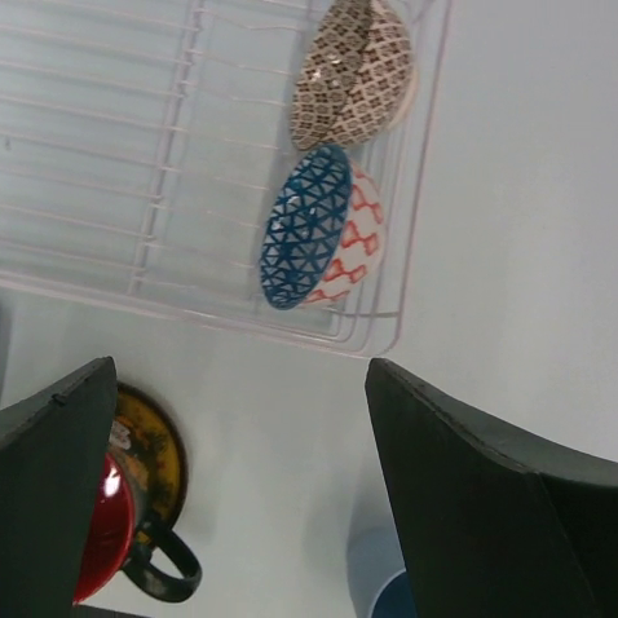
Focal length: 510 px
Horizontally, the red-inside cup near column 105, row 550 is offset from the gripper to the left.
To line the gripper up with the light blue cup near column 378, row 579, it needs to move 8.8 cm right.
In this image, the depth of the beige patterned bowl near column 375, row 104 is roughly 35.2 cm.
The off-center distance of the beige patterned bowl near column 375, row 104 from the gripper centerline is 9.4 cm right.
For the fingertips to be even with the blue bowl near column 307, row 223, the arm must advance 20.7 cm.
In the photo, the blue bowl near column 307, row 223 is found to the right of the gripper.
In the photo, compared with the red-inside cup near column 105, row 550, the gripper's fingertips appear higher.
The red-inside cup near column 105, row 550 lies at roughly 30.9 cm from the camera.
